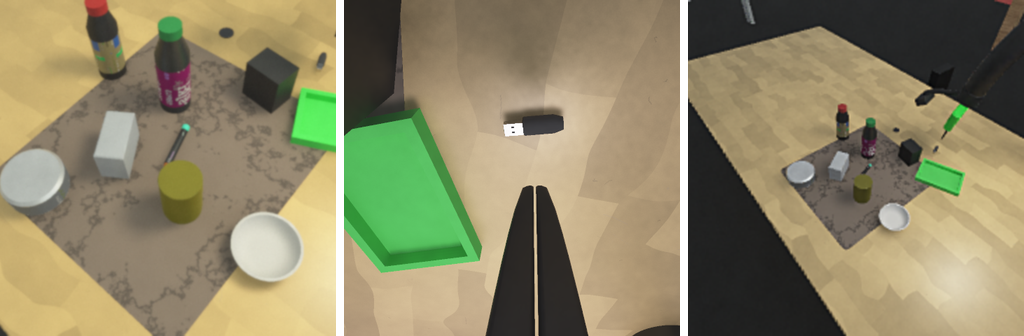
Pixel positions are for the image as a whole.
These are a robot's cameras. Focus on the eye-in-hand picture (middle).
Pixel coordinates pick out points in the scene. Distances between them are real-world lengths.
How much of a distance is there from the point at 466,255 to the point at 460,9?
18.0 cm

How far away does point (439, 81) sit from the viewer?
0.542 ft

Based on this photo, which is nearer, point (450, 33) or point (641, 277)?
point (450, 33)

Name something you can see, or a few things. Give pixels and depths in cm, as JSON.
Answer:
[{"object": "plug", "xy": [535, 125], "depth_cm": 16.6}, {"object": "tray", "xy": [393, 194], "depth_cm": 21.4}, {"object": "block", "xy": [348, 63], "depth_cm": 11.3}]

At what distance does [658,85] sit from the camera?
157 millimetres

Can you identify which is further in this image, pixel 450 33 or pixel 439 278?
pixel 439 278

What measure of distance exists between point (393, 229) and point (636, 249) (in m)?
0.210

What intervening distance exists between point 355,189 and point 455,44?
135 mm

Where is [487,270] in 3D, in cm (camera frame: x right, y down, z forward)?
(-2.3, 9.9, 26.9)

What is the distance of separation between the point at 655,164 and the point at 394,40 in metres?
0.179

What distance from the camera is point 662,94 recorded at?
6.30 inches

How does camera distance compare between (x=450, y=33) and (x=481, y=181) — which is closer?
(x=450, y=33)

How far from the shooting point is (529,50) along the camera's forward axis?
0.498ft

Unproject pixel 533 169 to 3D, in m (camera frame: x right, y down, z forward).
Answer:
(0.016, 0.001, 0.198)

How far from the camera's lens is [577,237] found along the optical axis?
0.773ft

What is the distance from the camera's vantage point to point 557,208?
21.8cm

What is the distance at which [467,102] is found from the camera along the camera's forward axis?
0.172m

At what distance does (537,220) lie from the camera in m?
0.115
